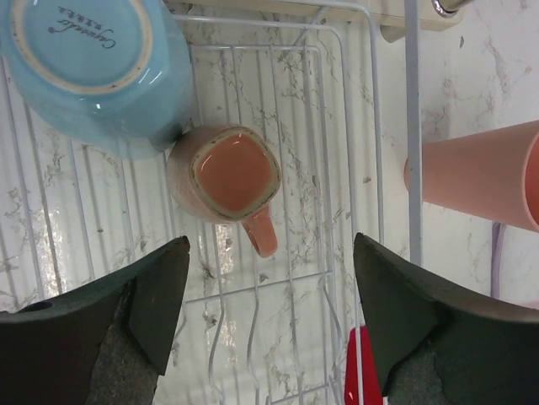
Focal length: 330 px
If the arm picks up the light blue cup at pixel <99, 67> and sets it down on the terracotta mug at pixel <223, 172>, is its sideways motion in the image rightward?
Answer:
yes
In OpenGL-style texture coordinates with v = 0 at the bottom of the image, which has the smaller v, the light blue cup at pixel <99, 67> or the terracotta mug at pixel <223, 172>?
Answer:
the terracotta mug
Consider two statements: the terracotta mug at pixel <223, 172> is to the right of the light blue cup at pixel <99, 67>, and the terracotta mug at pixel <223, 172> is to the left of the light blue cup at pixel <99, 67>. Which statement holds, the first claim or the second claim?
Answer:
the first claim
